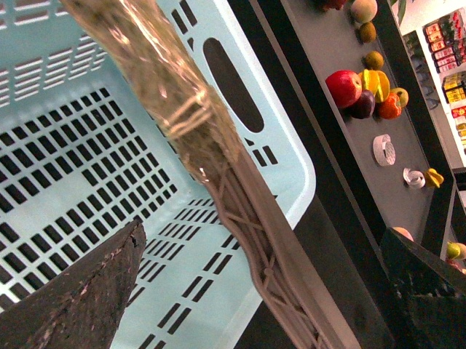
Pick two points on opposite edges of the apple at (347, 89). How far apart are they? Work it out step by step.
True size: about 9.6 cm
Endpoints: (338, 70), (353, 103)
Apparent size = sqrt((353 - 338)^2 + (103 - 70)^2) = 36 px
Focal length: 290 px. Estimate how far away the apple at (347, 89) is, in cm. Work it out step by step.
Depth = focal length * true size / apparent size = 290 * 9.6 / 36 = 77.3 cm
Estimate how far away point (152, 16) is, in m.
0.072
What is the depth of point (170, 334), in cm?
22.5
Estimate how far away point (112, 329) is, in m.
0.085
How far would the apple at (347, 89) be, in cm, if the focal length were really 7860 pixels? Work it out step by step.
Depth = focal length * true size / apparent size = 7860 * 9.6 / 36 = 2096.0 cm
